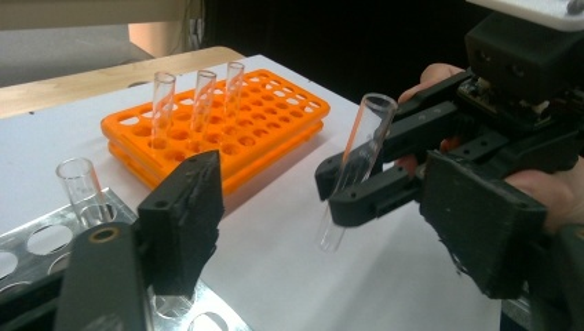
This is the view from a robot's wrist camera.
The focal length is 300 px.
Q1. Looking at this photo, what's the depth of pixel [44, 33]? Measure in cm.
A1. 187.5 centimeters.

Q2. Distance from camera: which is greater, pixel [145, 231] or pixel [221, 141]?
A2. Pixel [221, 141].

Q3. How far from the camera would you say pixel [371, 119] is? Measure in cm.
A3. 12.4 centimeters.

